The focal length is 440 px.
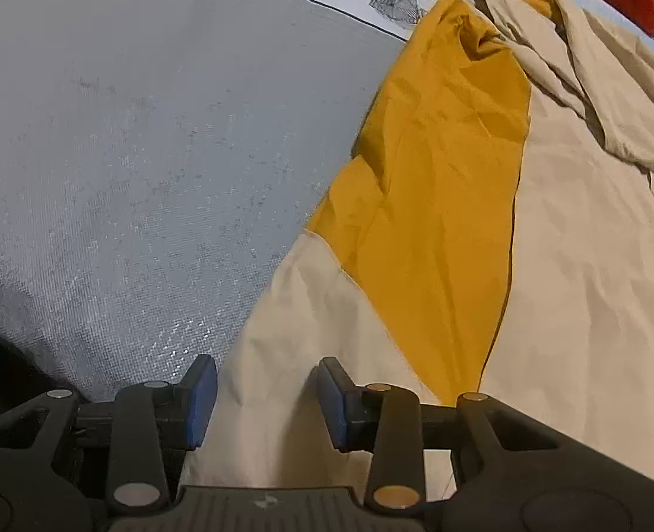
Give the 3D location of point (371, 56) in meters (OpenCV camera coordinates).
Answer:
(0.039, -0.164, 0.322)

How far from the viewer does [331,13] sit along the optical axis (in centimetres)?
34.1

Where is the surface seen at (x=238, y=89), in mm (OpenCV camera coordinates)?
(-55, -113, 264)

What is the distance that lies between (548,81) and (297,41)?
9.12 inches

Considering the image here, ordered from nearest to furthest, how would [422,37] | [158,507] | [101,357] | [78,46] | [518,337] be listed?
[158,507]
[101,357]
[518,337]
[78,46]
[422,37]

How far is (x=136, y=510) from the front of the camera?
0.176ft

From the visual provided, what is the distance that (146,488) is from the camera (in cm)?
5.9

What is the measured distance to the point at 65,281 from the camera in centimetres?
18.1

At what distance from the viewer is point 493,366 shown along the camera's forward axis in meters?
0.203

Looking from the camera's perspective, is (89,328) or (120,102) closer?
(89,328)

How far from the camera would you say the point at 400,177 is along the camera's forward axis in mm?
234

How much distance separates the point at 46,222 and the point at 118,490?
0.181 metres

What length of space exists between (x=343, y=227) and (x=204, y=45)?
0.178m

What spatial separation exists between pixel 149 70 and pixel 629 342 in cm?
35.2

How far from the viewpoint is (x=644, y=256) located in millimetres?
264

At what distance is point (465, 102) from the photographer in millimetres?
293

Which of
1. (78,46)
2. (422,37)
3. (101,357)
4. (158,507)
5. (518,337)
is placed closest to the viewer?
(158,507)

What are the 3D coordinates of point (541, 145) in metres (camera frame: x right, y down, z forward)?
(0.160, -0.086, 0.291)

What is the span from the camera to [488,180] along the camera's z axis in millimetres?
259

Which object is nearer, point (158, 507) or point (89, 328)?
point (158, 507)

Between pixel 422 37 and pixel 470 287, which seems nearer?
pixel 470 287

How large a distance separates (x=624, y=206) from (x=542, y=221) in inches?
4.16

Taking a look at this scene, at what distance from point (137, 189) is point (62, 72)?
121 millimetres
